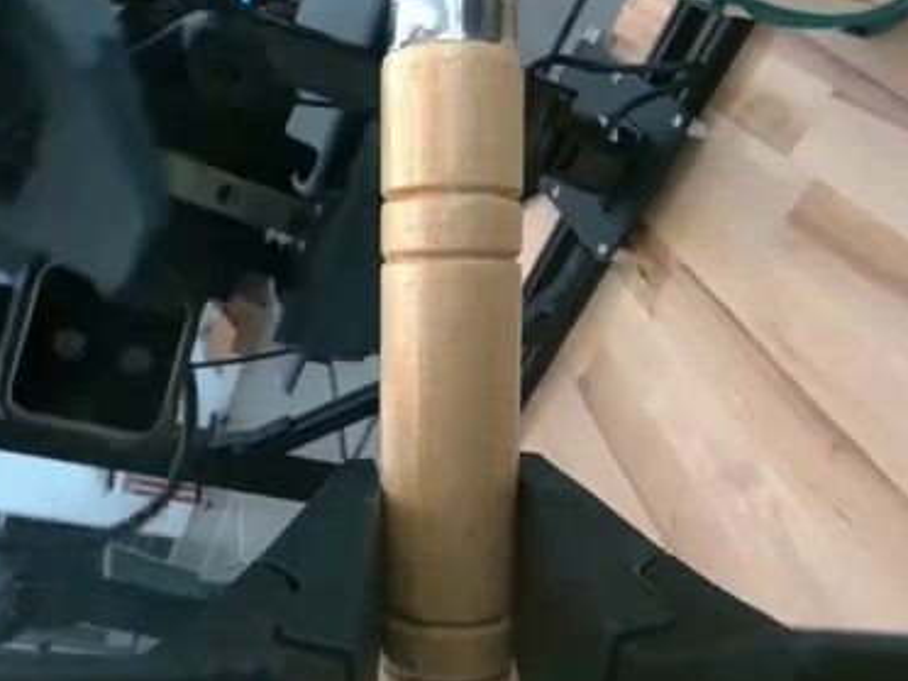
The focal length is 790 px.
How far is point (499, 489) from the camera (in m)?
0.093
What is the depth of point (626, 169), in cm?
60.1
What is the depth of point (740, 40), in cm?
54.9
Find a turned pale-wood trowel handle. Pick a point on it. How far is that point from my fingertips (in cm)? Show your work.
Where the fingertips would meet: at (432, 490), depth ~ 10.9 cm
Turned pale-wood trowel handle: at (452, 93), depth ~ 8.5 cm
Ahead = object depth - fingertip depth = 8.5 - 10.9 = -2.4 cm
Right of the fingertips ~ 0.0 cm
Down from the fingertips ~ -4.7 cm
Distance = sqrt(ahead**2 + right**2 + down**2) = sqrt((-2.4)**2 + 0.0**2 + (-4.7)**2) = 5.3 cm
